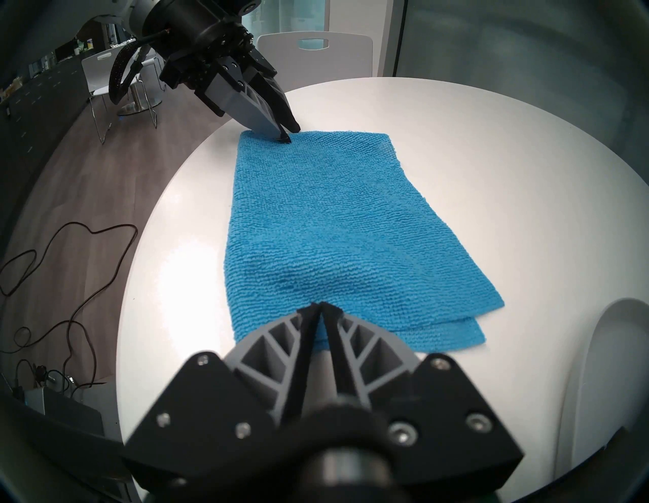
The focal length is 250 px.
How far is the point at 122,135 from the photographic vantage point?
6.769ft

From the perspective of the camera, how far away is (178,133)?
205.2 centimetres

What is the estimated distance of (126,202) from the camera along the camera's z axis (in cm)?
137.4

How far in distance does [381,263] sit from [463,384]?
0.273 ft

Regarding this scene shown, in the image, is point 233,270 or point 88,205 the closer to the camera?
point 233,270

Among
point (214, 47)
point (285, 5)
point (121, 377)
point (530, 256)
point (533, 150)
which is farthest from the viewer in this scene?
point (285, 5)

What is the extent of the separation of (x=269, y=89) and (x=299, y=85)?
741mm

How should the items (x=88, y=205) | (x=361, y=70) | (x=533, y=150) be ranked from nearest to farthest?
1. (x=533, y=150)
2. (x=361, y=70)
3. (x=88, y=205)

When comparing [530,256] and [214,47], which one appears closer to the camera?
[530,256]

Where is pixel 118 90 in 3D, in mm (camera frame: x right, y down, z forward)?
(-177, -134, 174)

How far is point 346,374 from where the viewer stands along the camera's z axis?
75 mm

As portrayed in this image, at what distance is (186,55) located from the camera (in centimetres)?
16.1

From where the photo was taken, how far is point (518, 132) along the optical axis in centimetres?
33.3

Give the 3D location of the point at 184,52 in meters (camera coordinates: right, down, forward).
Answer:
(-0.104, -0.147, 0.160)

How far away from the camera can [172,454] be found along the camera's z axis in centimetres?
4.2

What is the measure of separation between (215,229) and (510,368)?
0.620 ft

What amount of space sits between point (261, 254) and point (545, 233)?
220mm

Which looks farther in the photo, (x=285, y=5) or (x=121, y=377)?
(x=285, y=5)

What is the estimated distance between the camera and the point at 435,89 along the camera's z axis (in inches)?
17.98

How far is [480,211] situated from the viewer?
19.0 cm

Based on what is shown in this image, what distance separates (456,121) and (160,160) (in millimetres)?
2038

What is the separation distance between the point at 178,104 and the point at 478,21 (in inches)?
121.48

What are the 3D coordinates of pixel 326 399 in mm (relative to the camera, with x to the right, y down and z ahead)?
(2, 62, 94)
